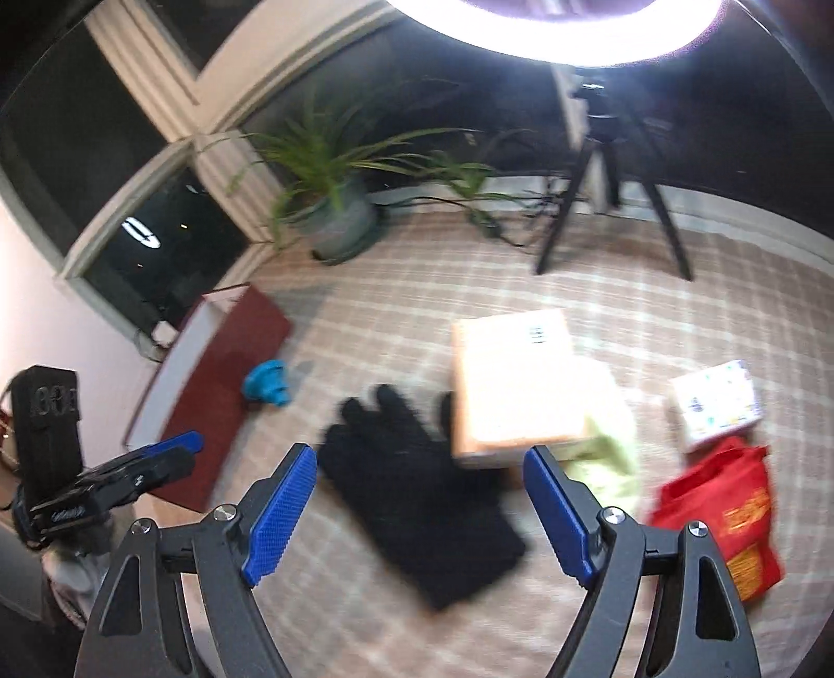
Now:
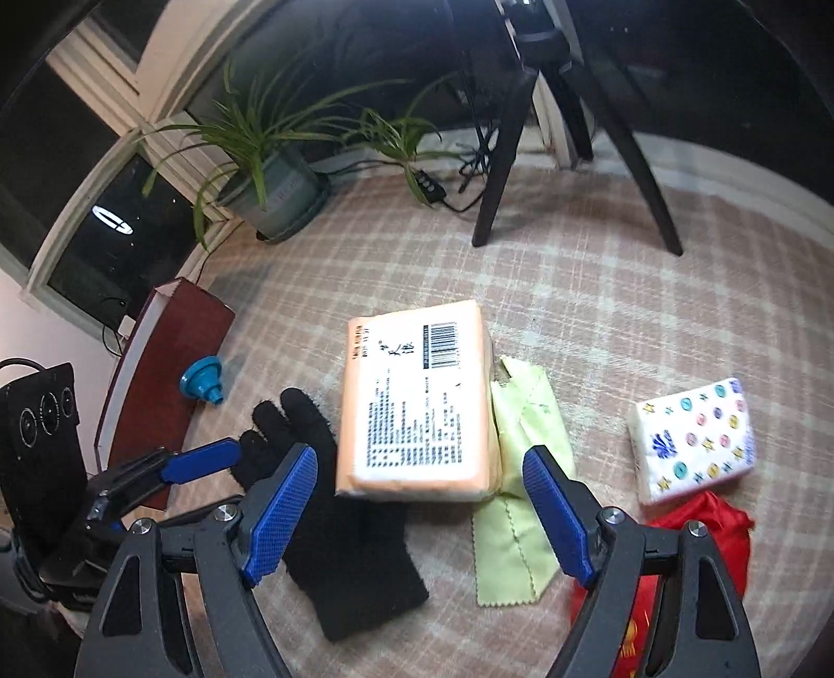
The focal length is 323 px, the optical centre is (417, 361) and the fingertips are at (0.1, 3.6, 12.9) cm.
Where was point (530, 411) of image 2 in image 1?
[597, 393]
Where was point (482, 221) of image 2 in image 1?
[545, 254]
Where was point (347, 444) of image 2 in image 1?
[468, 415]
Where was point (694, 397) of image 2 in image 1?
[712, 373]
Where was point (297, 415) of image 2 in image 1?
[391, 408]
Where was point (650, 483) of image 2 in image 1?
[689, 432]
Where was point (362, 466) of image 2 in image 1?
[485, 432]
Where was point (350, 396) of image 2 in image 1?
[467, 378]
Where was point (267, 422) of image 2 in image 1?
[357, 416]
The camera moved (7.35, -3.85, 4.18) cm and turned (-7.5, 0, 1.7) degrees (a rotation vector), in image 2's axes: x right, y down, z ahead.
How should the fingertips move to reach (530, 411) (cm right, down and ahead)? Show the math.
Match in image 1: (597, 393)
Lens distortion: too large to triangulate
Depth by eye ≈ 18.4 cm
Right of the camera ≈ 6.8 cm
Down from the camera ≈ 3.0 cm
Offset = (right, down, depth) - fingertips = (6.8, 3.0, 18.4) - (0.1, 3.6, 12.9) = (6.7, -0.6, 5.5) cm
Would the fingertips close on that exact spot? no
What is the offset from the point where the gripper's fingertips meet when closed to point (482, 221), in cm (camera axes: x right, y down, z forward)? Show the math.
Match in image 1: (545, 254)
Lens distortion: too large to triangulate
Depth by eye ≈ 23.9 cm
Right of the camera ≈ 5.3 cm
Down from the camera ≈ -11.2 cm
Offset = (right, down, depth) - fingertips = (5.3, -11.2, 23.9) - (0.1, 3.6, 12.9) = (5.2, -14.8, 11.0) cm
Would the fingertips close on that exact spot? no
